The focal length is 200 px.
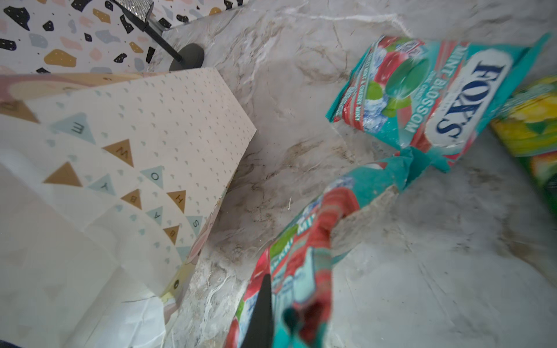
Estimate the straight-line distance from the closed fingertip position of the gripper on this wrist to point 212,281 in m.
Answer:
0.241

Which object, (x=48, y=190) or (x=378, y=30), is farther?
(x=378, y=30)

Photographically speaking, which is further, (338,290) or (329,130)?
(329,130)

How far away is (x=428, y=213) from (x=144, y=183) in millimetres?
251

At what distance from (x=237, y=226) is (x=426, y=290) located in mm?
233

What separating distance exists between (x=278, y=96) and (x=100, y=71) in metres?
0.620

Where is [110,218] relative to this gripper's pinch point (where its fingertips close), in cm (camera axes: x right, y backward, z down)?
(-8.4, -0.7, -2.8)

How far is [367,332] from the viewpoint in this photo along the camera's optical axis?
19.3cm

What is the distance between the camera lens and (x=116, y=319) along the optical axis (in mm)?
201

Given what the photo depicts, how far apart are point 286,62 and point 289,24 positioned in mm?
87

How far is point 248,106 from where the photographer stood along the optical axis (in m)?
0.364

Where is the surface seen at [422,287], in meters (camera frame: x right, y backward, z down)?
(0.140, -0.184, 0.102)

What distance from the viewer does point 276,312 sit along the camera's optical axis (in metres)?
0.069

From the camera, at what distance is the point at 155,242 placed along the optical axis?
117 millimetres

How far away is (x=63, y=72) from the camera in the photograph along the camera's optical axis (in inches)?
21.06

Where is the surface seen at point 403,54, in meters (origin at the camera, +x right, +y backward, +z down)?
(0.145, -0.218, -0.124)

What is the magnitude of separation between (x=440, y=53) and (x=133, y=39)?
836 millimetres

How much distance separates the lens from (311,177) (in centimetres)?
26.6

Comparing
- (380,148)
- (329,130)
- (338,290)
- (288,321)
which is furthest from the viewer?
(329,130)

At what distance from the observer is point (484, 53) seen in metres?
0.188

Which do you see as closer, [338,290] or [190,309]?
[338,290]

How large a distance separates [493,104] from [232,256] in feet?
1.089

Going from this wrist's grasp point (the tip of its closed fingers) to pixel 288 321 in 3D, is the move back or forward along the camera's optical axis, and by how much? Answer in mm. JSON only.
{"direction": "back", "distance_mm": 30}

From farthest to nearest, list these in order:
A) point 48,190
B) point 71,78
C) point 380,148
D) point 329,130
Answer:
1. point 329,130
2. point 380,148
3. point 71,78
4. point 48,190

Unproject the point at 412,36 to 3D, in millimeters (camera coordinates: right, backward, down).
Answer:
(183, -258, -170)

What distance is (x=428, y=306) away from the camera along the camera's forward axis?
0.179 m

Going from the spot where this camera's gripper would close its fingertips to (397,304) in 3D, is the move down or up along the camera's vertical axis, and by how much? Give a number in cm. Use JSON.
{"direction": "down", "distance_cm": 6.9}
